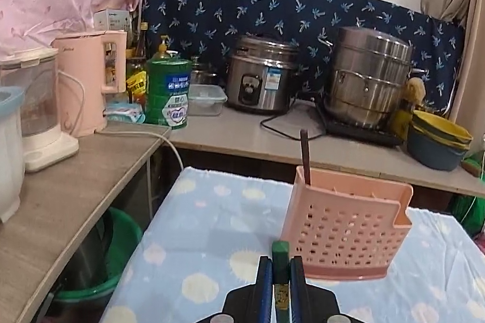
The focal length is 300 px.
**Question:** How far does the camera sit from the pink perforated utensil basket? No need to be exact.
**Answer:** About 38 centimetres.

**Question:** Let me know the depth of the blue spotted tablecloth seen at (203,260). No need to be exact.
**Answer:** About 40 centimetres.

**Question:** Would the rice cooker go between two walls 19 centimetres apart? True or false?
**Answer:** False.

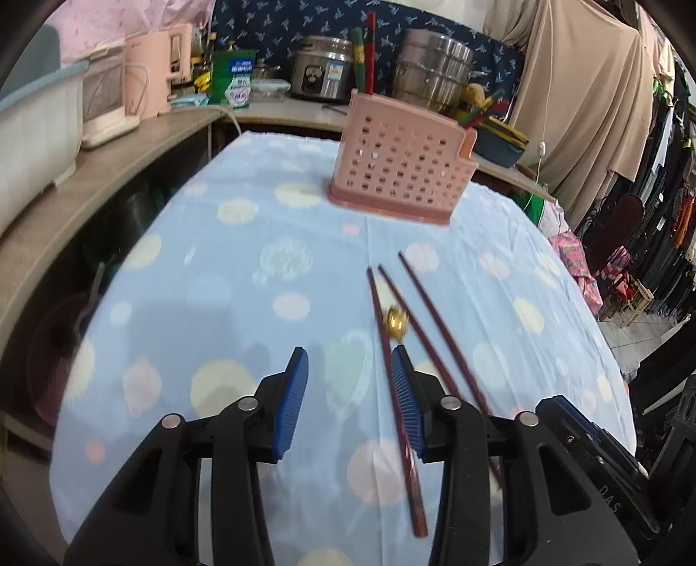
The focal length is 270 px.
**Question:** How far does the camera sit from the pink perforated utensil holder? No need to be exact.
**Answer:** About 29 centimetres.

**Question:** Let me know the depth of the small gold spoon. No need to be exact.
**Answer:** About 21 centimetres.

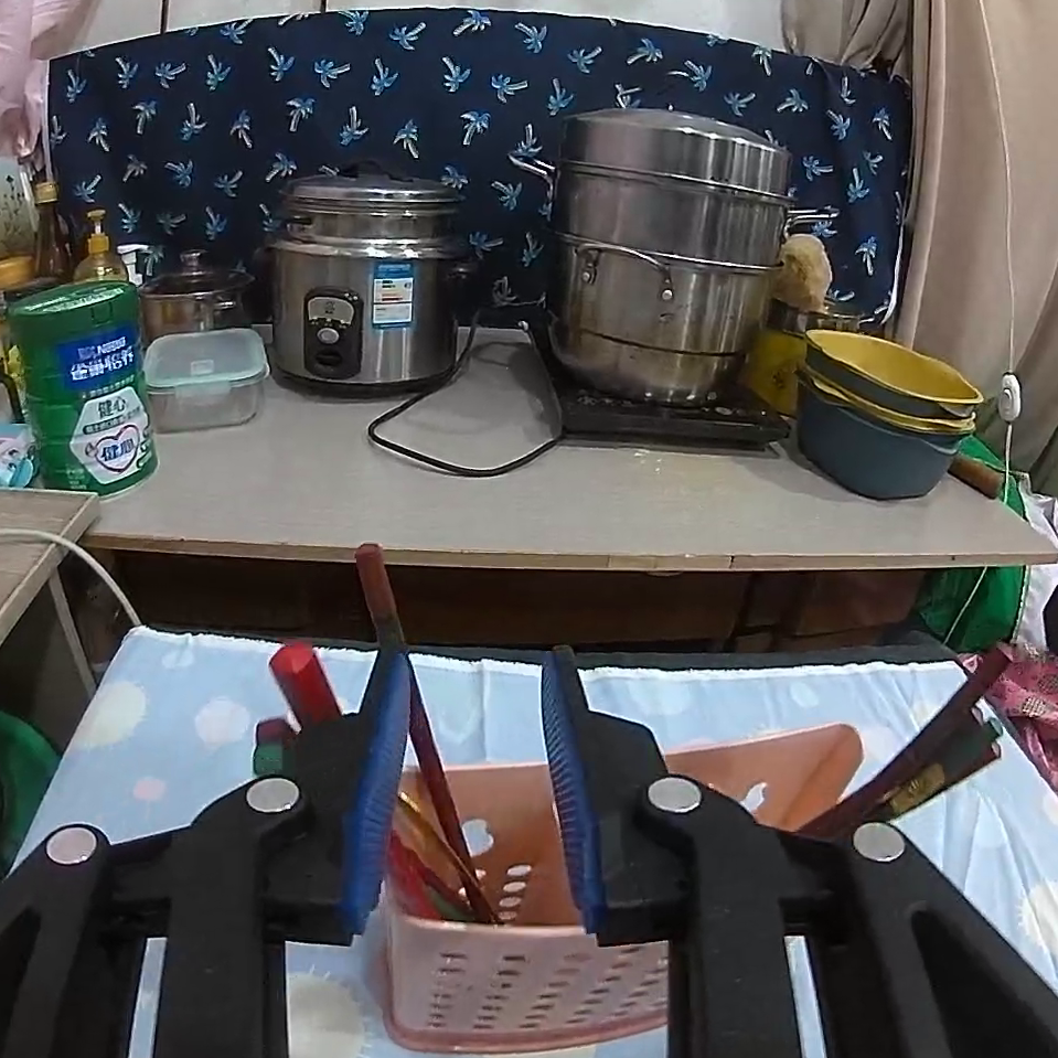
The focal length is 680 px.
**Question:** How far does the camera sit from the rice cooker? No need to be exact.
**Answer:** About 74 centimetres.

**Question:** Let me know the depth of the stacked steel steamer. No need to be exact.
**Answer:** About 65 centimetres.

